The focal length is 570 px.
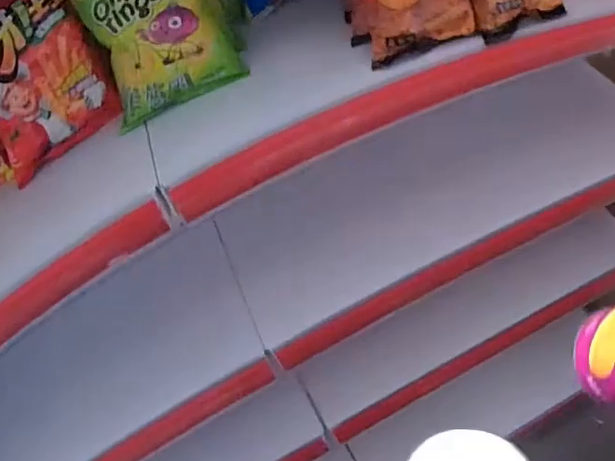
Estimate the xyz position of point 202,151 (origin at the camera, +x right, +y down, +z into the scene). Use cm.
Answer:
(-9.5, -7.0, 49.7)

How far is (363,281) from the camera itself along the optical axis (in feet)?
2.371

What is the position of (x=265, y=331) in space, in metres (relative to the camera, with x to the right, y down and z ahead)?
(-0.056, 0.124, 0.724)

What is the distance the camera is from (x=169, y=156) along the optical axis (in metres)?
0.505

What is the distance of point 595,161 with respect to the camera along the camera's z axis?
28.11 inches

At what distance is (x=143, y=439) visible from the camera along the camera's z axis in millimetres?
715

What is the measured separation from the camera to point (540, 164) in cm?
72.2

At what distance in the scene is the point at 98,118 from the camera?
55.8 centimetres

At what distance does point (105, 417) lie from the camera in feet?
2.505

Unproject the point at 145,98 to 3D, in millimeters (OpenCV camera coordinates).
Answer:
(-159, -125, 517)

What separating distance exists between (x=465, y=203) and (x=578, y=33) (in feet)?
0.935

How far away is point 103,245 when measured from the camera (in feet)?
1.579

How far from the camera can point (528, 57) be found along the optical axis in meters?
0.494
